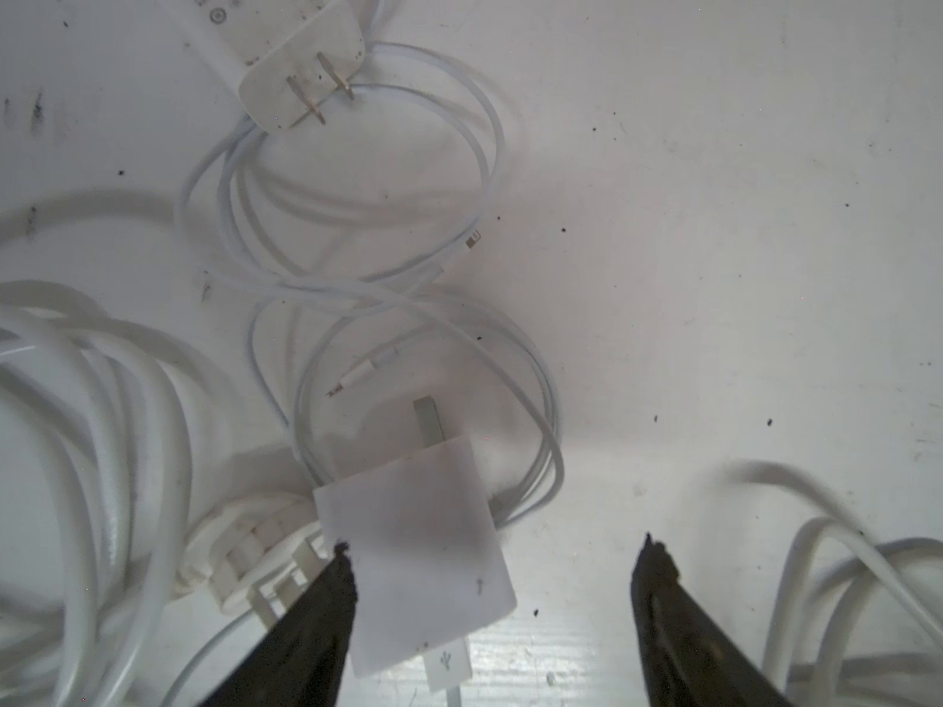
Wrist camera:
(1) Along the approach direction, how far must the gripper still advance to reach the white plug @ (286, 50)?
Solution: 3.5 inches.
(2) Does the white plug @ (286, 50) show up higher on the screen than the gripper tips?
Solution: Yes.
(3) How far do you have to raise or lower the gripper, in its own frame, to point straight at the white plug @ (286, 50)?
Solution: Up by 4.3 inches.
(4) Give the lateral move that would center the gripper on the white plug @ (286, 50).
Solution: Left by 2.4 inches.
